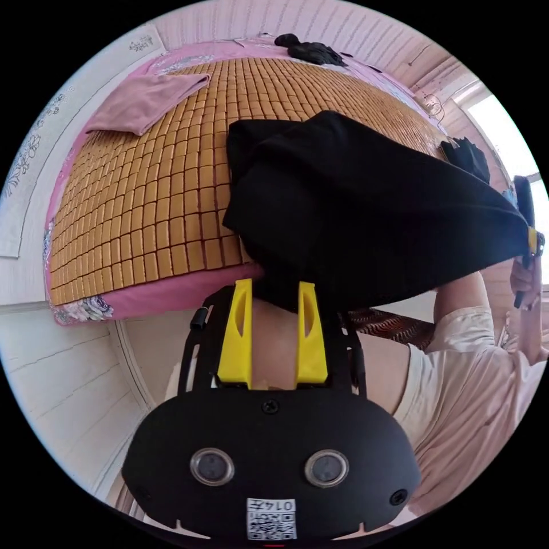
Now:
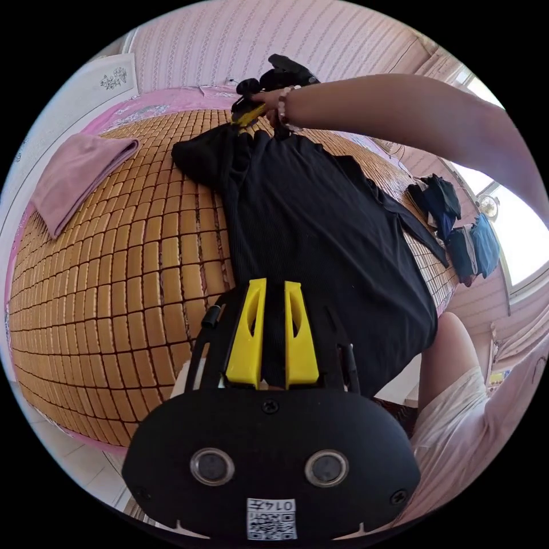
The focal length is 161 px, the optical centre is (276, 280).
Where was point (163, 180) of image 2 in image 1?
[242, 99]
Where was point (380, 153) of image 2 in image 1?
[419, 110]
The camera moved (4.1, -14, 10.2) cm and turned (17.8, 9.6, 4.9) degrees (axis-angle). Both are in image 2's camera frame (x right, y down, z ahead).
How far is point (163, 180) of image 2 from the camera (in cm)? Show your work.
In image 1: (242, 99)
Lens distortion: too large to triangulate
Depth ≈ 19.7 cm
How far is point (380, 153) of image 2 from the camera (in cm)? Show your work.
In image 1: (419, 110)
Lens distortion: too large to triangulate
Depth ≈ 75.2 cm
